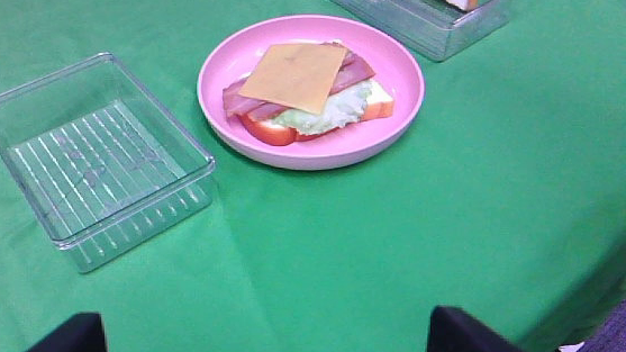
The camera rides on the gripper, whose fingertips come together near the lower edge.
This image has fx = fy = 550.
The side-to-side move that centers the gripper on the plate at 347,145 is 8.1 centimetres to the right.
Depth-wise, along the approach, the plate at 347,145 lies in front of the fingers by 38.2 centimetres.
